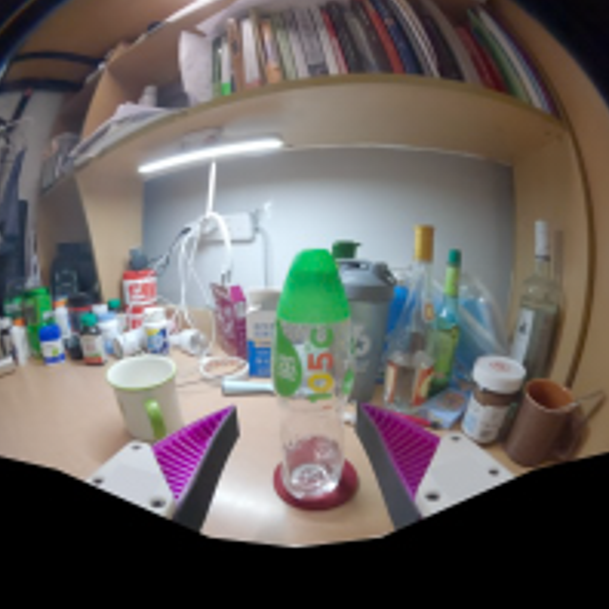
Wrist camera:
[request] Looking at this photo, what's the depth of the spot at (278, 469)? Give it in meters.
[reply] roughly 0.257 m
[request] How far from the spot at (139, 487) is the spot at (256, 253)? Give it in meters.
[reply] roughly 0.700 m
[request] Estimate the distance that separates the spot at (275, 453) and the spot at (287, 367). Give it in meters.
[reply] roughly 0.181 m
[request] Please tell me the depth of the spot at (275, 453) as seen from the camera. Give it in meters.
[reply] roughly 0.289 m
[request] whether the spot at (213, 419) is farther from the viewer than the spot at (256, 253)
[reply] no
